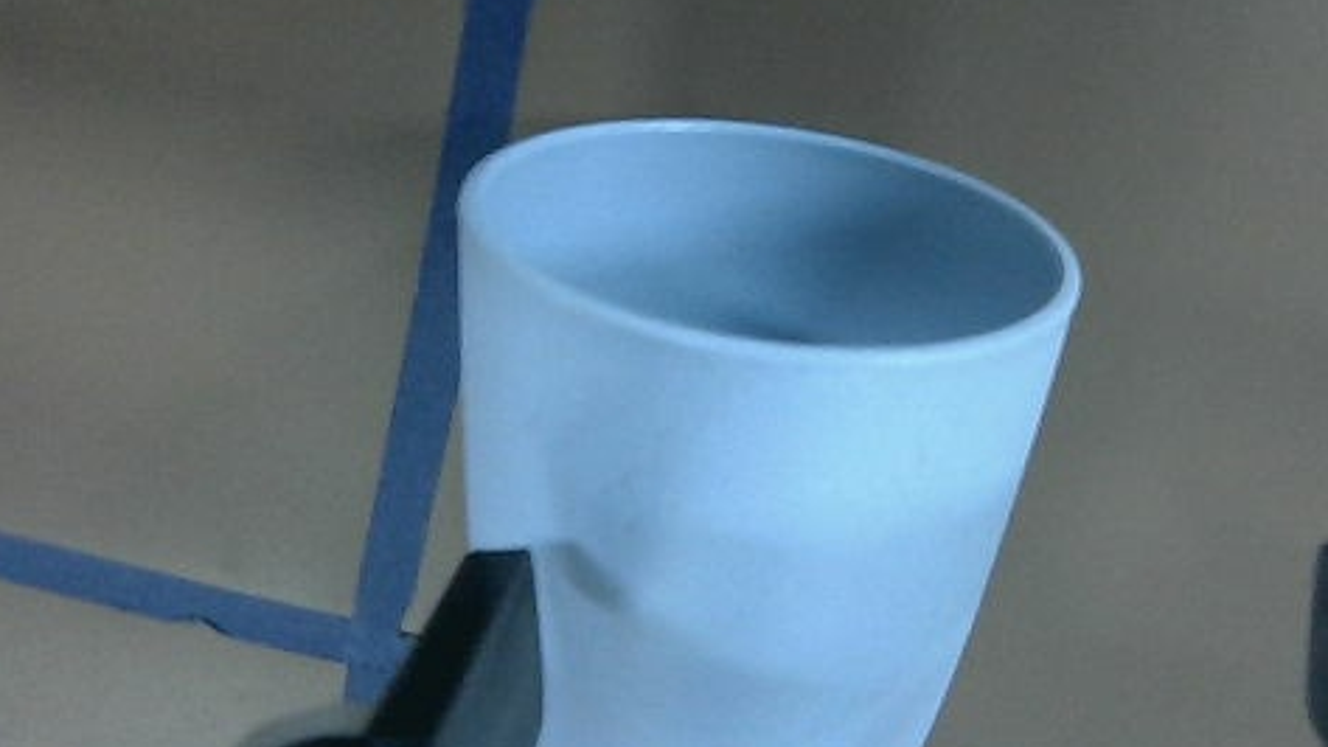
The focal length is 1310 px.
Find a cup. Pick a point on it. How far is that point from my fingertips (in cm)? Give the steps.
Where the fingertips would meet: pixel (917, 584), depth ≈ 15.9 cm
Cup: pixel (759, 346), depth ≈ 13.6 cm
Ahead = object depth - fingertip depth = 13.6 - 15.9 = -2.3 cm
Right of the fingertips ≈ -1.8 cm
Down from the fingertips ≈ -3.0 cm
Straight-line distance = √(ahead² + right² + down²) = √((-2.3)² + (-1.8)² + (-3.0)²) = 4.2 cm
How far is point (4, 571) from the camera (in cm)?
23.3
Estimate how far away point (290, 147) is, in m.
0.211
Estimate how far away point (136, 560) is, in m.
0.233
